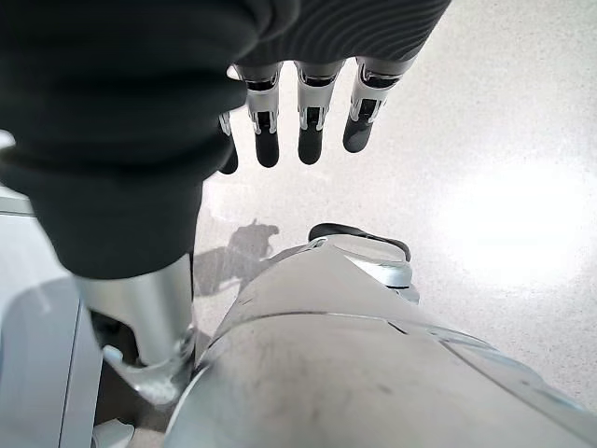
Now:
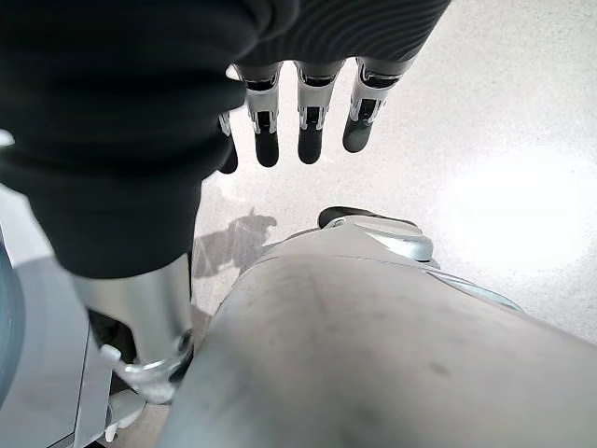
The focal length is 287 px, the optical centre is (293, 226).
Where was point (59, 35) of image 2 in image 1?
on the gripper
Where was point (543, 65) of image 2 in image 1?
[527, 86]
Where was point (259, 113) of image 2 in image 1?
on the gripper
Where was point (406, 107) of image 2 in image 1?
[393, 128]
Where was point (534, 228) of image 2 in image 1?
[525, 248]
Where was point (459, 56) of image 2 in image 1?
[444, 78]
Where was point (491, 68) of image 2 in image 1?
[475, 89]
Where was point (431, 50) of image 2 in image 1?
[416, 73]
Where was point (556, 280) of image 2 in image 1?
[550, 301]
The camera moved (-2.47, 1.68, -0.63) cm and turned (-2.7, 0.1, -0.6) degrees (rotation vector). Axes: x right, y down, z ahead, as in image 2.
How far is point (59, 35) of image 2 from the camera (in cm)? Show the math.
In image 1: it moves with the camera, so can't triangulate
Depth ≈ 3.8 cm
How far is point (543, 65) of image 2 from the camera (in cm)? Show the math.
In image 1: (527, 86)
Lens distortion: small
Without the rotation = (527, 86) rotated by (2.7, -0.1, 0.6) degrees = (533, 72)
Parallax in x = 533 − 543 = -10 px
Pixels from centre = 533 − 293 = 240 px
Depth = (focal length × move right − pixels from centre × move ahead) ÷ parallax = (287 × (-2.47) − 240 × (-0.63)) ÷ (-10) = (-708.89 − (-151.2)) ÷ (-10) = -557.69 ÷ (-10) = 55.8 cm
